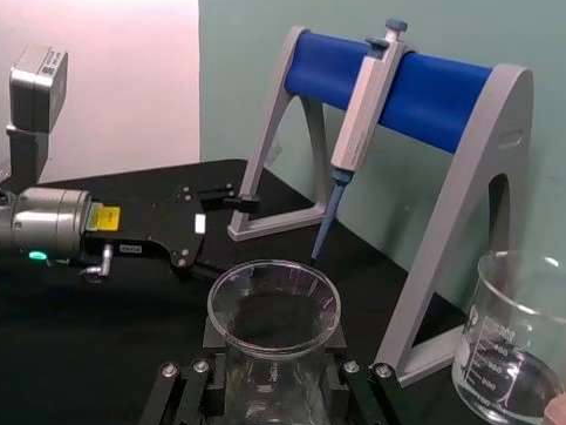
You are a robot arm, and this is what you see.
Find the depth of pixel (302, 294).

Roughly 17.6 cm

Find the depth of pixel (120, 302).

Roughly 48.1 cm

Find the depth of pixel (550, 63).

Roughly 39.2 cm

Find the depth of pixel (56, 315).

Roughly 45.3 cm

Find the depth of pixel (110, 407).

Roughly 36.7 cm

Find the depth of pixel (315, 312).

Roughly 17.4 cm

